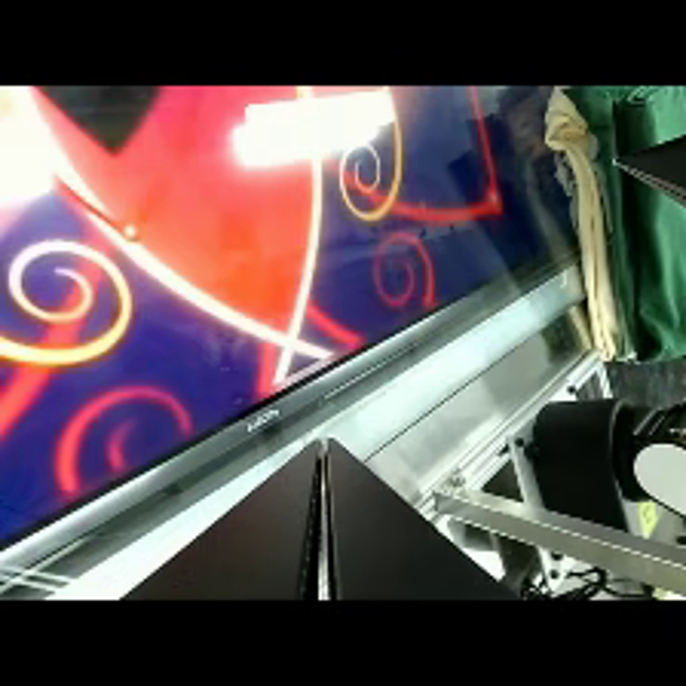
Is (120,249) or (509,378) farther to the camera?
(509,378)

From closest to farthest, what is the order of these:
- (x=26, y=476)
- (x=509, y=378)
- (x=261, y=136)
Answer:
(x=26, y=476)
(x=261, y=136)
(x=509, y=378)

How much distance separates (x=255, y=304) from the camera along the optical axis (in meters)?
0.459

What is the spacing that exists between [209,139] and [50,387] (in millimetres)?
179

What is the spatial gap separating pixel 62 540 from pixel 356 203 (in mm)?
315

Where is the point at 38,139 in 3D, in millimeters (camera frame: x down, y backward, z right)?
(-106, -359, -137)

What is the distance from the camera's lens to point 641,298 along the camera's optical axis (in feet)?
2.661

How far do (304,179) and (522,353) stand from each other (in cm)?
31.2

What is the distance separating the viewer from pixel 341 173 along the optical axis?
20.93 inches

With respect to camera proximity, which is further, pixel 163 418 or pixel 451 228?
pixel 451 228

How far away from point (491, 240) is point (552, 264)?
0.132 meters

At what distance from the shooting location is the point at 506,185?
2.366 feet

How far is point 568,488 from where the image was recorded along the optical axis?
637mm

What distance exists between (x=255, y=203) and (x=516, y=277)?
0.350 meters

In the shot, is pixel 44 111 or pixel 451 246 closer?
pixel 44 111

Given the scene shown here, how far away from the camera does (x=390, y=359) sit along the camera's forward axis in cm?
56.0

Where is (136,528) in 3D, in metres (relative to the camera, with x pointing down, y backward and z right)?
(0.090, -0.382, -0.095)

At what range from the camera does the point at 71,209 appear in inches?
14.54

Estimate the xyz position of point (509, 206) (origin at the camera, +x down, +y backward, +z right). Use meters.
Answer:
(-0.146, -0.724, 0.187)

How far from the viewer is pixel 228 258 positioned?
44.4 centimetres

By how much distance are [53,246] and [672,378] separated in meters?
0.928

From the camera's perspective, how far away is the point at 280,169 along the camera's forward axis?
48.4cm

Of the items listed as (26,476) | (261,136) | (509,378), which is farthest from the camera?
(509,378)
